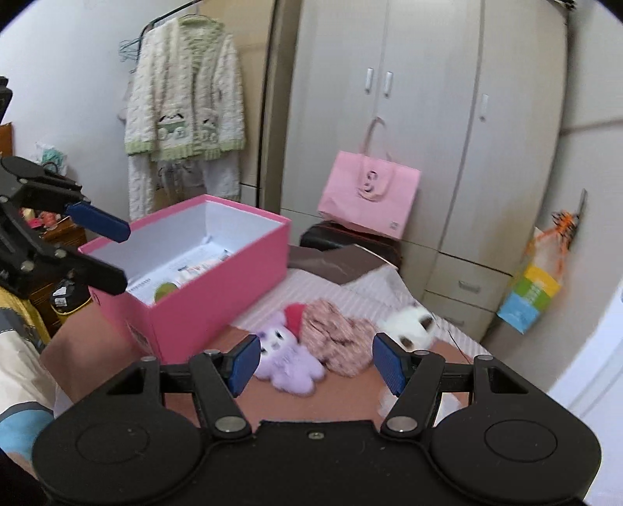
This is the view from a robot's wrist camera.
What's the camera depth reading for the wardrobe located at (428,117)?
(1) 515 millimeters (2) 306 millimeters (3) 867 millimeters
=> 3
What depth does the camera see point (132,282) at?
(1) 145 millimeters (2) 435 millimeters (3) 252 millimeters (4) 753 millimeters
=> 2
Camera distance of the pink paper bag located at (370,195)?
(1) 972 millimeters (2) 490 millimeters (3) 1927 millimeters (4) 3821 millimeters
=> 1
